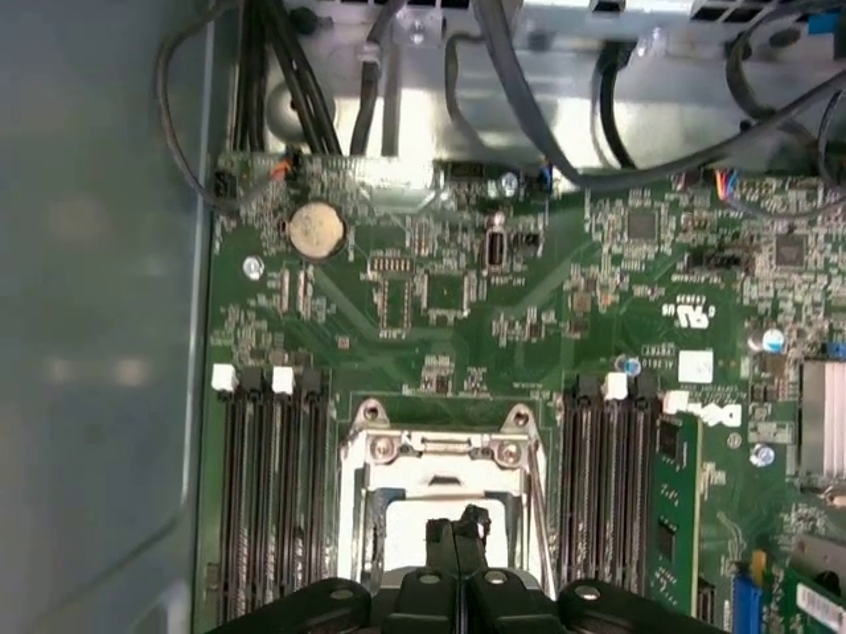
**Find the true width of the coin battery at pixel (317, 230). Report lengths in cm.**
approximately 2.1 cm

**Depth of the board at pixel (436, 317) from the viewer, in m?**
approximately 0.198 m

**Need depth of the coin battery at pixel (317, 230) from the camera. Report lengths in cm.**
approximately 19.2 cm

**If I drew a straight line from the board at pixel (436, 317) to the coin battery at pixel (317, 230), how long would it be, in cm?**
approximately 5.4 cm

